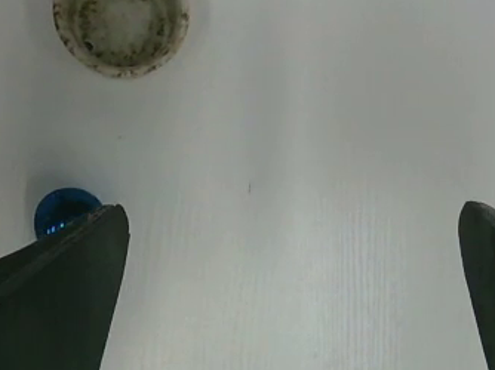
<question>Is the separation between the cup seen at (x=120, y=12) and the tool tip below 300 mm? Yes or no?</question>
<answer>yes</answer>
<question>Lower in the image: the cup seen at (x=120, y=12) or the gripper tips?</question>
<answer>the gripper tips</answer>
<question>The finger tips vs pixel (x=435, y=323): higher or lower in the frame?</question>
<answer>higher</answer>
